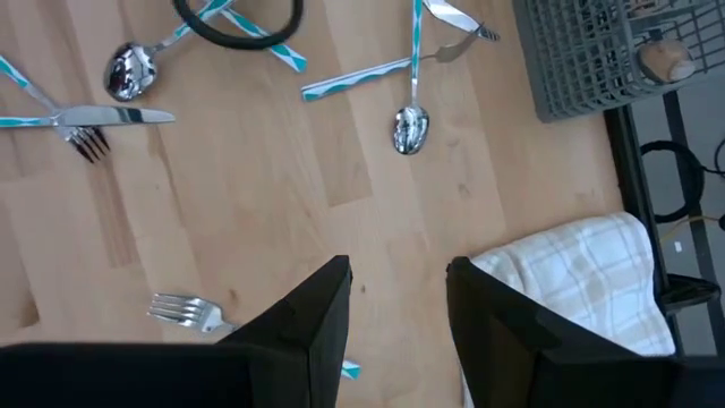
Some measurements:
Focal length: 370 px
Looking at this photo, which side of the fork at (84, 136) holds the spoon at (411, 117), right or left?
right
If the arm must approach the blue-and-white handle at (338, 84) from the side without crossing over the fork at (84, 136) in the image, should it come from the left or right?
right
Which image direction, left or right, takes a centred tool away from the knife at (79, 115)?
right
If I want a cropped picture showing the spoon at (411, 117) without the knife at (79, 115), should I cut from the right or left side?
left
